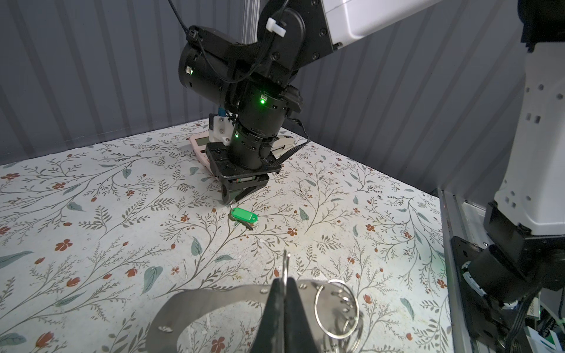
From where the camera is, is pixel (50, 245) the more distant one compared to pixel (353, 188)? no
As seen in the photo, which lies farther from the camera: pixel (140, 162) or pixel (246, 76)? pixel (140, 162)
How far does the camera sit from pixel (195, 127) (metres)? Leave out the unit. 0.587
